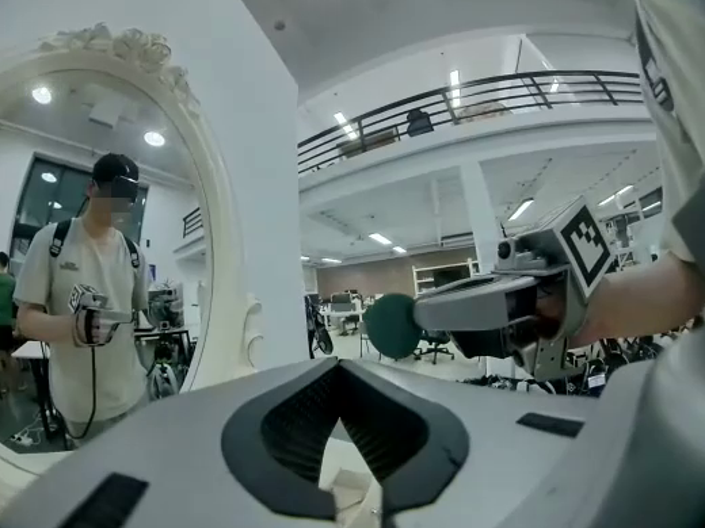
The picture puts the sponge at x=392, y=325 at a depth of 16.0 centimeters.
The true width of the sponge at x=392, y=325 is 4.1 centimeters.
